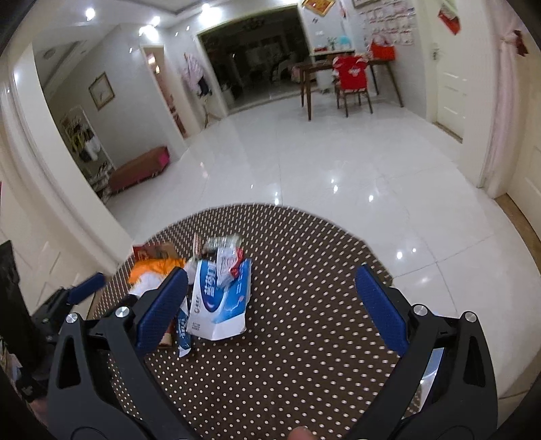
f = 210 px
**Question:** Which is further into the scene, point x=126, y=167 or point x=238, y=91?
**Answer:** Point x=238, y=91, I'd say.

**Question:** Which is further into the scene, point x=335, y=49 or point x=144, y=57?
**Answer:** Point x=335, y=49, I'd say.

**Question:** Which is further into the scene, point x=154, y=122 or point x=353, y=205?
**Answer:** Point x=154, y=122, I'd say.

